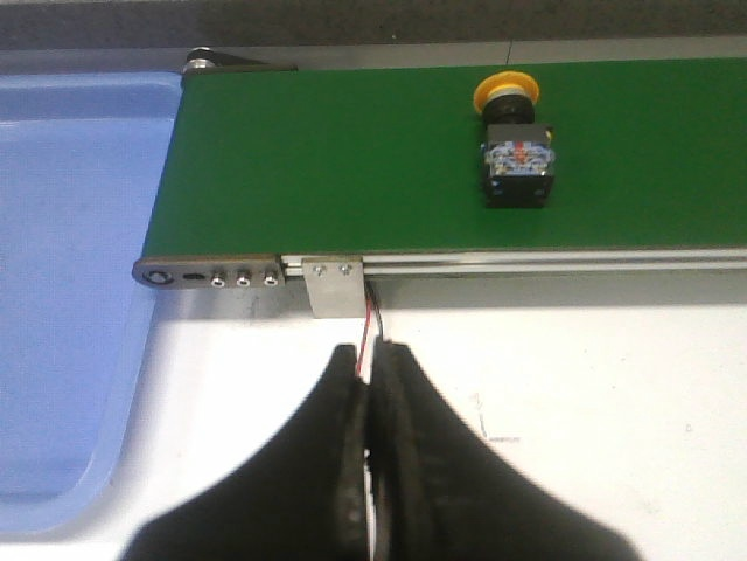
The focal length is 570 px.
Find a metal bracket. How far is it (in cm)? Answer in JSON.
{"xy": [333, 279], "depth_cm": 32.2}
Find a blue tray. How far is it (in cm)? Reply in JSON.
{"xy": [84, 139], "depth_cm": 45.0}
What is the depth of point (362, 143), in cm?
34.9
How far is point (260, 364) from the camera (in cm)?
34.8
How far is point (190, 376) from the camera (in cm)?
34.4
